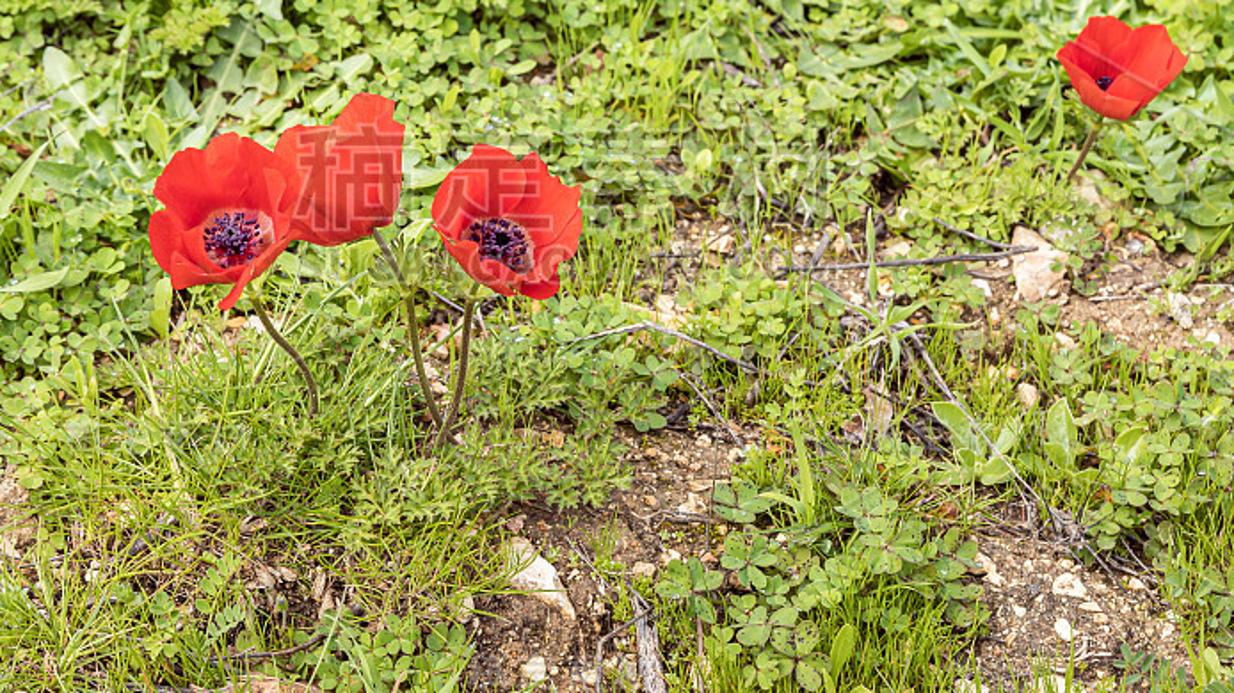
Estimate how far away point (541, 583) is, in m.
2.40
